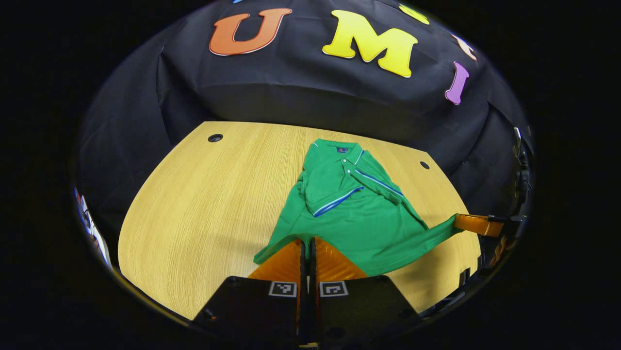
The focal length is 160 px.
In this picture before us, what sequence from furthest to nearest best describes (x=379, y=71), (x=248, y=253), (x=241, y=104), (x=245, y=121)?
(x=245, y=121) > (x=241, y=104) > (x=379, y=71) > (x=248, y=253)

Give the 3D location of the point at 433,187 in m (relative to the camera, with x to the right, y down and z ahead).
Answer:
(0.413, 0.038, 0.399)

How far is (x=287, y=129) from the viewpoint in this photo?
1.698ft

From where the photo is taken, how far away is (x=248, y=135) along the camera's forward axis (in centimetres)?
45.3

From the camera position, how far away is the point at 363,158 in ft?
1.417

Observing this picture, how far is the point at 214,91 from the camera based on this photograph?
1.325ft

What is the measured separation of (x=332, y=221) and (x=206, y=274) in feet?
0.809

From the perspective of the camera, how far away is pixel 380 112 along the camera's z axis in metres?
0.491

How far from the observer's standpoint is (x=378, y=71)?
36.6 cm

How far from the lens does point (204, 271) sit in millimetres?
157

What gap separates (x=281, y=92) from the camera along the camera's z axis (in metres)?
0.443

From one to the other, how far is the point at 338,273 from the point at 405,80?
642 mm

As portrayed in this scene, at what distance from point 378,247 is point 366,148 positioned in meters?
0.370

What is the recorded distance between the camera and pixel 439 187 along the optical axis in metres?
0.406

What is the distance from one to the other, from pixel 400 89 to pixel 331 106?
28.2 centimetres

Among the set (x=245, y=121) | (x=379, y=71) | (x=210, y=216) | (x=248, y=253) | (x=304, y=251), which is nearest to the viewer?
(x=304, y=251)

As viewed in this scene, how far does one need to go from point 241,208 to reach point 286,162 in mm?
172

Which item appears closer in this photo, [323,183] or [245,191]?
[245,191]

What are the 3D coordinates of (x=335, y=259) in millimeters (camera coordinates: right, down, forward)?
(20, 73, 104)

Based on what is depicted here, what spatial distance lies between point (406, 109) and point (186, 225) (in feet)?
2.551

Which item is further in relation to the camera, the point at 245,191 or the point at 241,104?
the point at 241,104

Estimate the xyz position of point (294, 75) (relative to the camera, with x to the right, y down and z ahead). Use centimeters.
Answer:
(-4.8, -37.1, 39.7)
